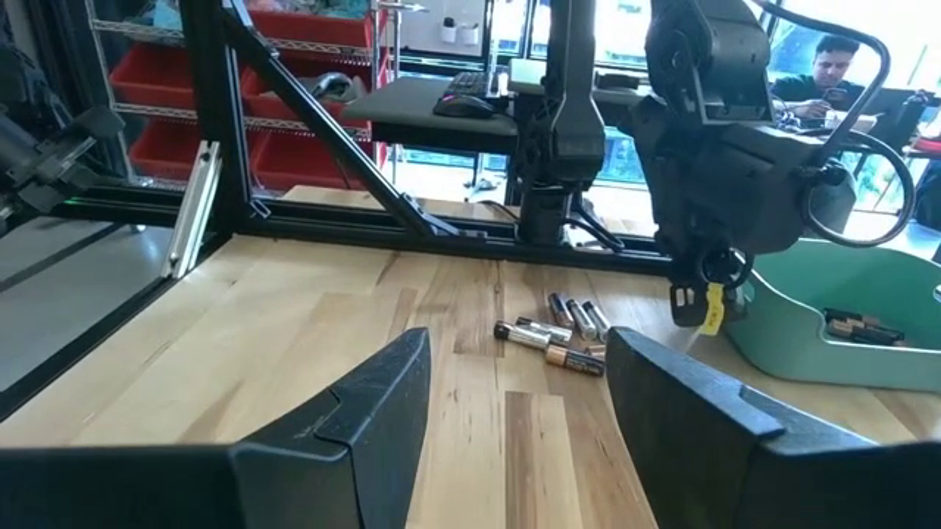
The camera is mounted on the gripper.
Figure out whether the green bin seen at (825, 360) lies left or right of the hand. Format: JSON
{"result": "right"}

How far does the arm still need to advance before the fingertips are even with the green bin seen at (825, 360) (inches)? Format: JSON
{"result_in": 9.3}

